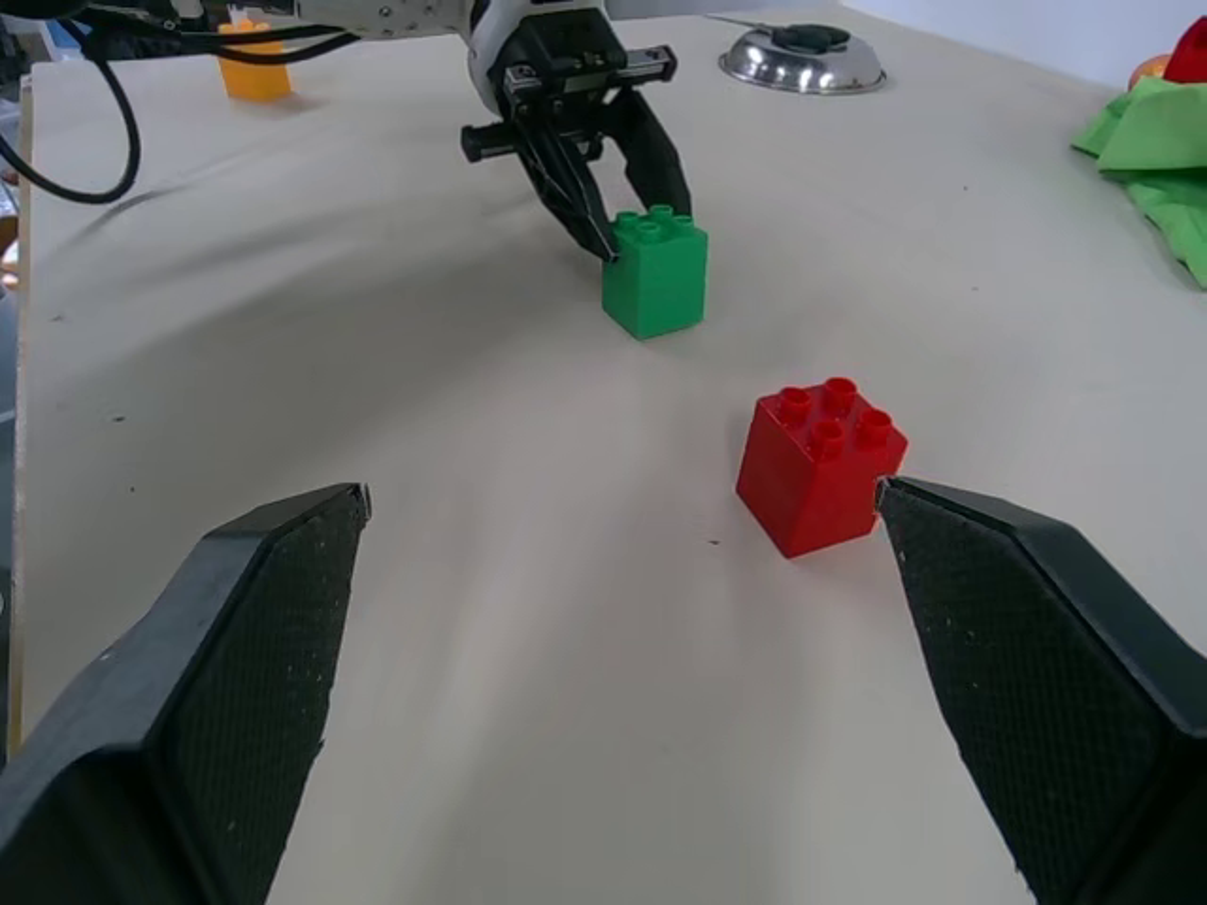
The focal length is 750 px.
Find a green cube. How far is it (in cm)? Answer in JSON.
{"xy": [655, 281], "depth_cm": 29.7}
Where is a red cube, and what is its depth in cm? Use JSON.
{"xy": [819, 444], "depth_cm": 20.5}
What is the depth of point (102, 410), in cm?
27.0
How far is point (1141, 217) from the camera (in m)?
0.418
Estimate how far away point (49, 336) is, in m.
0.304
